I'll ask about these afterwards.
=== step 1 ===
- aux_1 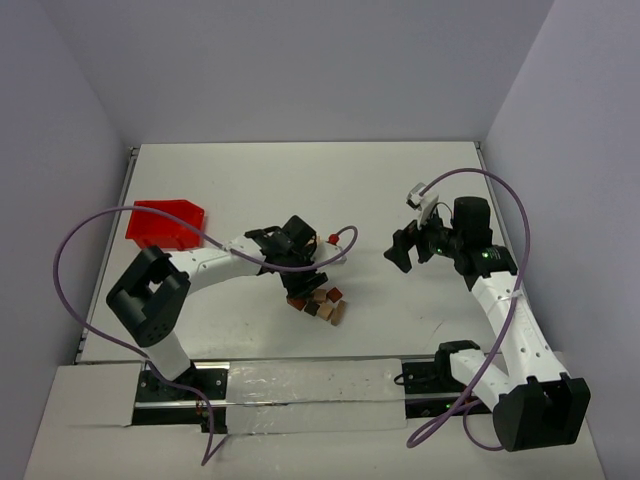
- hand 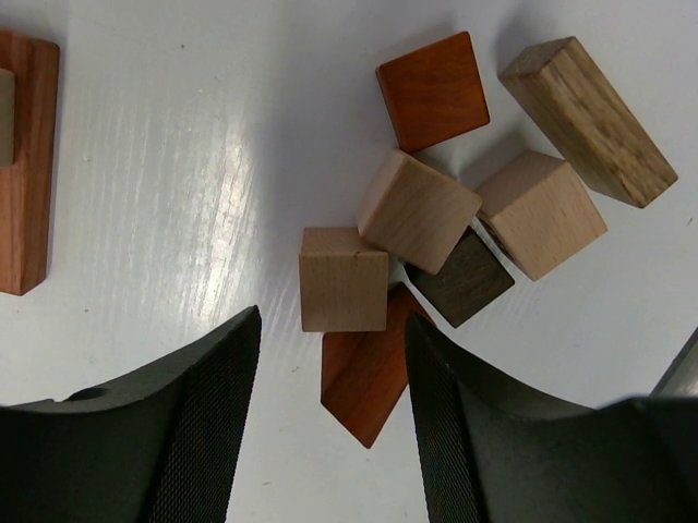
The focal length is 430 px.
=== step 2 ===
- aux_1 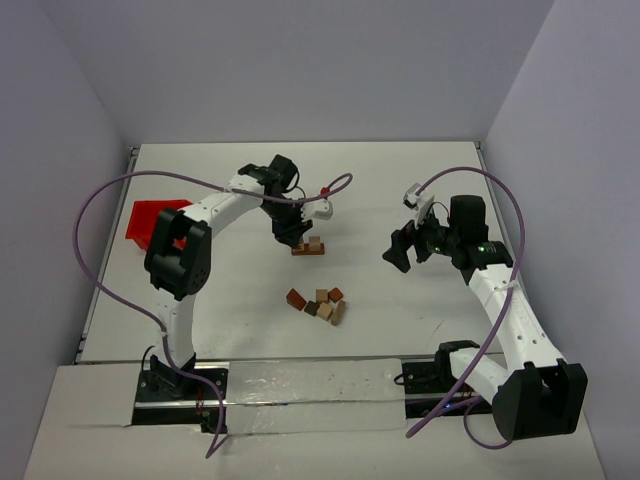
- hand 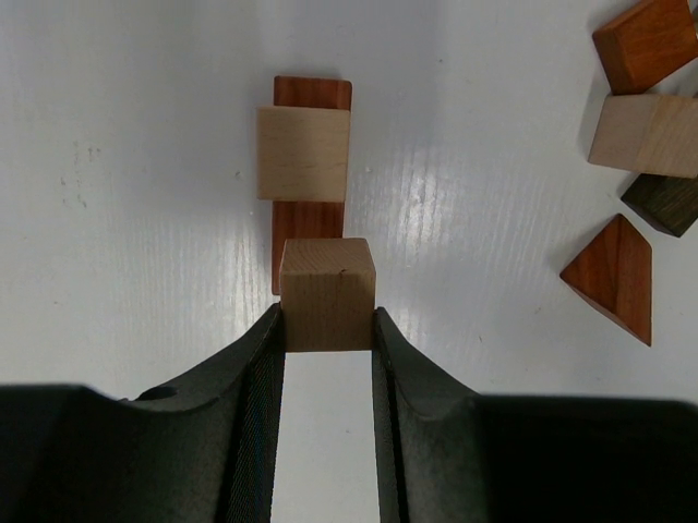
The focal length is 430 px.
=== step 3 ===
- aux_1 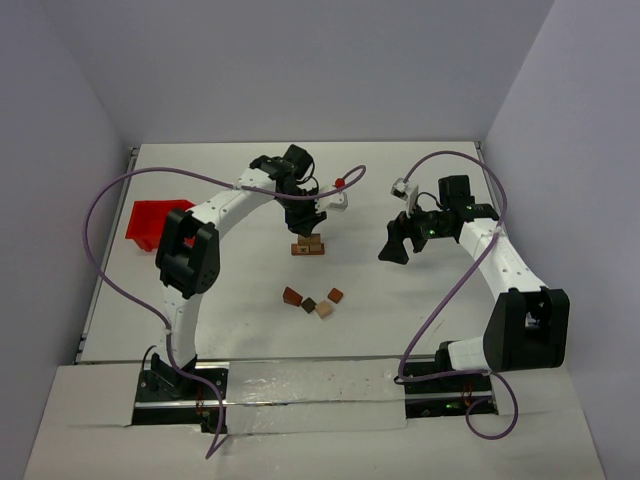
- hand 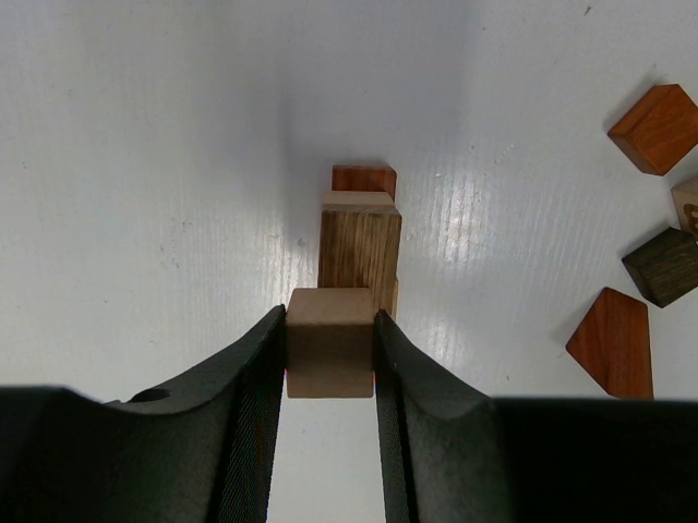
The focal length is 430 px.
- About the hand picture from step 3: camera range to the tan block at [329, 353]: 140 mm.
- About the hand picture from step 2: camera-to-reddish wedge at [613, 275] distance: 189 mm.
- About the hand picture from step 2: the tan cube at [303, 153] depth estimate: 137 mm.
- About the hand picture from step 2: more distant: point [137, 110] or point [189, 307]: Point [189, 307].
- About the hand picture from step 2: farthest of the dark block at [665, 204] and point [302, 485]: Point [302, 485].
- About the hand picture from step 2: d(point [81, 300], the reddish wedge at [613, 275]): 240 mm.
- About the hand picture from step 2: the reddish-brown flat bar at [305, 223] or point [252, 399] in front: Point [252, 399].
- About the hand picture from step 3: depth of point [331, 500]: 281 mm.
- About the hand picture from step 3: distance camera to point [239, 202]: 212 mm.
